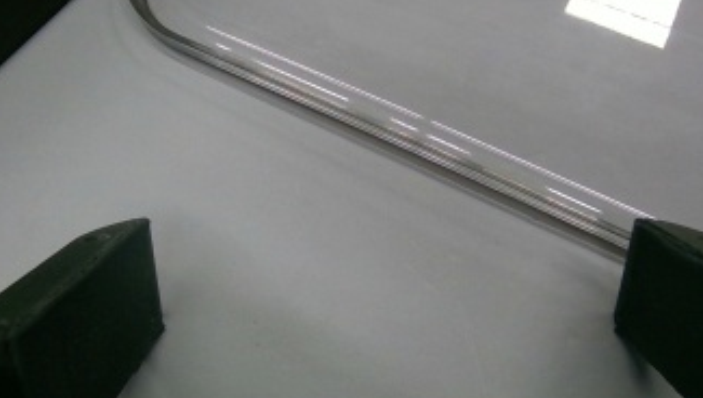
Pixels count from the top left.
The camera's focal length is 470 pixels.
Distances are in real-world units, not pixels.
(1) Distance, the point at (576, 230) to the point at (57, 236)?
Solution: 16.1 centimeters.
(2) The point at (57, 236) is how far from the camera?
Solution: 14.7 centimeters.
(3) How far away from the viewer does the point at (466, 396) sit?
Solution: 12.5 centimeters.
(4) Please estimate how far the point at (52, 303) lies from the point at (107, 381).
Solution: 2.2 centimeters.
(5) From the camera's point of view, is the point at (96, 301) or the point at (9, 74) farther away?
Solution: The point at (9, 74).
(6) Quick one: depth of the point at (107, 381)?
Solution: 8.2 centimeters.
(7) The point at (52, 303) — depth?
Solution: 6.8 centimeters.
